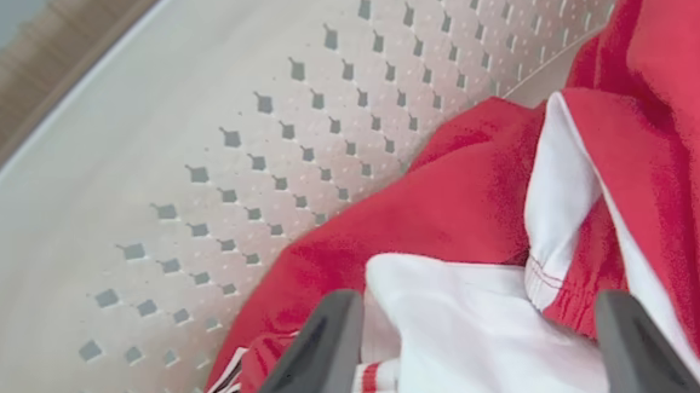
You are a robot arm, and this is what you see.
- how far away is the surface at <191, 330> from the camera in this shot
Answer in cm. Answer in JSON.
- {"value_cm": 21.5}
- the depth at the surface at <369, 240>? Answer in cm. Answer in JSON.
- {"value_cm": 21.9}
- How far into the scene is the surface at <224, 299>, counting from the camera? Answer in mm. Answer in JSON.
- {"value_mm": 227}
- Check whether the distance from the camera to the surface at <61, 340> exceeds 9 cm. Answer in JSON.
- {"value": true}
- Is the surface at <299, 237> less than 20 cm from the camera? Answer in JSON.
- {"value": false}
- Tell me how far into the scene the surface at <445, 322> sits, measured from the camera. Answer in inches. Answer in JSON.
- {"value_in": 6.7}
